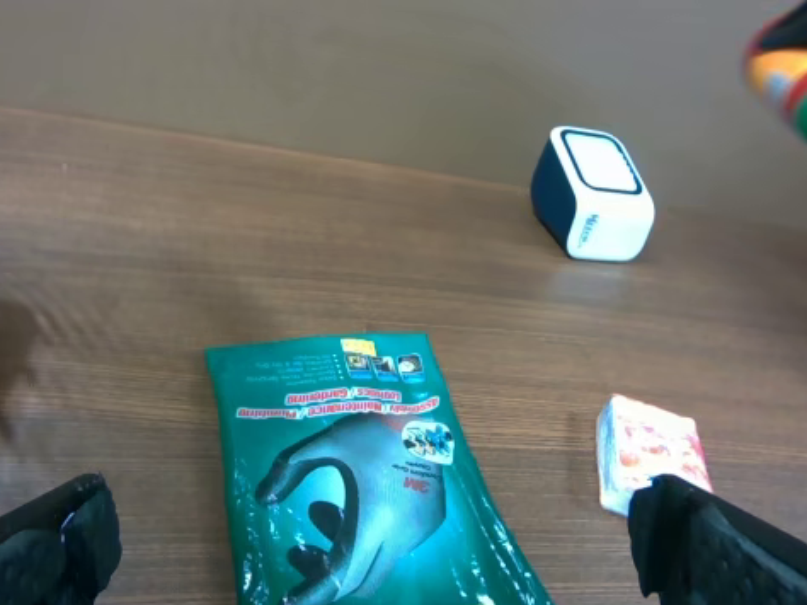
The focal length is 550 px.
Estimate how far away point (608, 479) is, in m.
0.309
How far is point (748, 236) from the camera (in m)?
0.680
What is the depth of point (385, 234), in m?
0.494
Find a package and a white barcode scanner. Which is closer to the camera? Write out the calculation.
Package: pixel (368, 529), depth: about 24.7 cm
White barcode scanner: pixel (591, 196), depth: about 50.5 cm
Compare the depths: 24.7 < 50.5
Closer to the camera: package
